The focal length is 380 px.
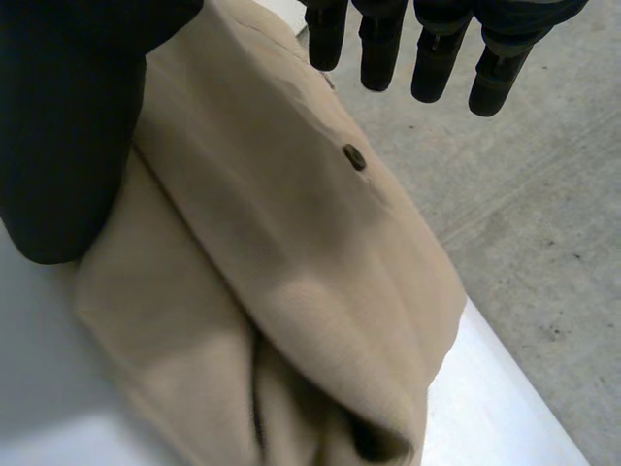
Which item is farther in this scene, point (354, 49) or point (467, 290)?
point (354, 49)

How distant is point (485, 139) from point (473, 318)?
0.318m

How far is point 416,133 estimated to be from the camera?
721 mm

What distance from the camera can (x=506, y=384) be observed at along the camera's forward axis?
1.401 feet

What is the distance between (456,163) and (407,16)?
321 mm

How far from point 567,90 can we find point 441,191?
24.5cm

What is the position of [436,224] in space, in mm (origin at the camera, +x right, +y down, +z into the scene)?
(232, -9, 687)

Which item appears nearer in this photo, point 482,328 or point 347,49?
point 482,328

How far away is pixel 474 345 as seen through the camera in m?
0.431

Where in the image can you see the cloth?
[291,253]

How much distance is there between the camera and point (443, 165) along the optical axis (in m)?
0.690

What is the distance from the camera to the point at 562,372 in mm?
572

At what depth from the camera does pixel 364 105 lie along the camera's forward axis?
78.3cm

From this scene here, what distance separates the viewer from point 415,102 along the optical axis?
724 mm

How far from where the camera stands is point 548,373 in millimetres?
580

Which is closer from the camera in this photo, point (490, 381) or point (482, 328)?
point (490, 381)

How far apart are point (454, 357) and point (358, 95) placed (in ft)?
1.981

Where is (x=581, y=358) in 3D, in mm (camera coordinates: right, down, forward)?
(407, 191, 561)
